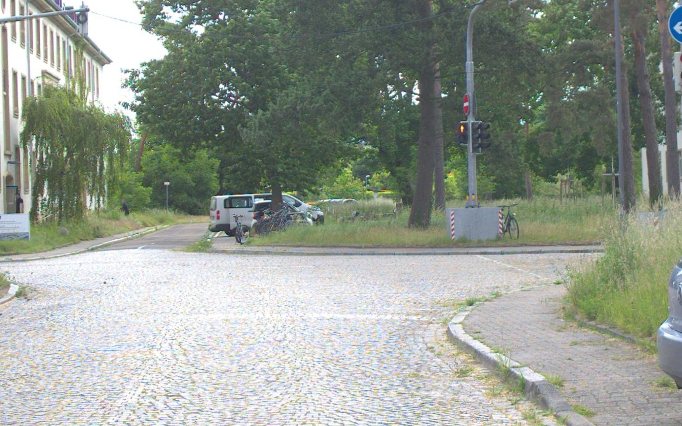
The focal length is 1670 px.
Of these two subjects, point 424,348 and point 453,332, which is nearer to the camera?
point 424,348

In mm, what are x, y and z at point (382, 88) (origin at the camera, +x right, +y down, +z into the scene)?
(1244, -3713, 50138)

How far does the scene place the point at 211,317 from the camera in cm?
2135

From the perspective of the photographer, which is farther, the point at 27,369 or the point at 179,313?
the point at 179,313

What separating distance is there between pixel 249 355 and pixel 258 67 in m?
51.9

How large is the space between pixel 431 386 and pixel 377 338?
490 centimetres

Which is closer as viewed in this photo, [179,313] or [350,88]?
[179,313]

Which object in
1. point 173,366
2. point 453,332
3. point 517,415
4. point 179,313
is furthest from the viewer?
point 179,313

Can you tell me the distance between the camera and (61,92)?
7789 centimetres

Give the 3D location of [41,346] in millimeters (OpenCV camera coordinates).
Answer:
(-3278, 1449, 18232)

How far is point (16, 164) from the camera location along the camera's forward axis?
72.1 meters

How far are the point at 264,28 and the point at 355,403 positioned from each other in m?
52.7

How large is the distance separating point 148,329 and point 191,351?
305 cm

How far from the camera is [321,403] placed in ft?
41.4

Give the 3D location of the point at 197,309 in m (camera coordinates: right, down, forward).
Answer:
(-2.01, 1.34, 23.32)

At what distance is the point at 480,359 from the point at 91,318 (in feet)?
25.6

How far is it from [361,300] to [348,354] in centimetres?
827

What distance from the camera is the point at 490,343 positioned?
16.6 m

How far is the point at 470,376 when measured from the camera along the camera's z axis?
1458 centimetres

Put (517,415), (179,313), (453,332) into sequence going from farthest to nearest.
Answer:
(179,313) → (453,332) → (517,415)

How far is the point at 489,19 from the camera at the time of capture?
4997 cm

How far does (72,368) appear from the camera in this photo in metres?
15.5

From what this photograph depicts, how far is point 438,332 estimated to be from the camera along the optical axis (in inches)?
773
